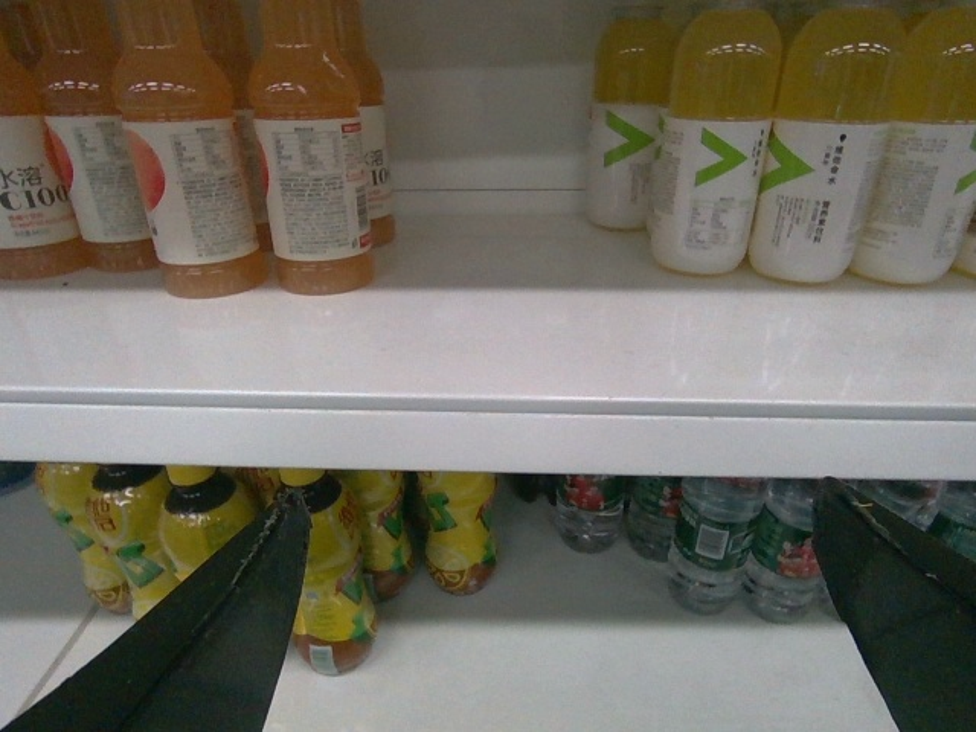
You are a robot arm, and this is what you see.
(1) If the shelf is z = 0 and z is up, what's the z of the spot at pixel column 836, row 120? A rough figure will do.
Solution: Its height is 104 millimeters.
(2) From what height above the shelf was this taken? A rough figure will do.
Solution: It's 148 millimeters up.
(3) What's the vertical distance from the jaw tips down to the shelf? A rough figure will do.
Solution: The drop is 78 millimeters.
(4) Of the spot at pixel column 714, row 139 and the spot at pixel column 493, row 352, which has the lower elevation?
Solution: It's the spot at pixel column 493, row 352.
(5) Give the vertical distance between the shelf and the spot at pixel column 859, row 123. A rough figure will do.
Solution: Its height is 103 millimeters.
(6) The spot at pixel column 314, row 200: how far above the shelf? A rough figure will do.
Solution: It's 60 millimeters up.
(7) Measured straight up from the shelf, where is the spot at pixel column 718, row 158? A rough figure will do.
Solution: Its height is 81 millimeters.
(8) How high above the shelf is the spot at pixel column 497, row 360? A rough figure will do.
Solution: It's 0 millimeters up.
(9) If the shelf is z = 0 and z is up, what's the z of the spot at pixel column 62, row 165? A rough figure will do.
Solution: It's 71 millimeters up.
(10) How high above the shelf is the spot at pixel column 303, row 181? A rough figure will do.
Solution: Its height is 72 millimeters.
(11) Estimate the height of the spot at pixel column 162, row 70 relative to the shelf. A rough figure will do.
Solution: Its height is 130 millimeters.
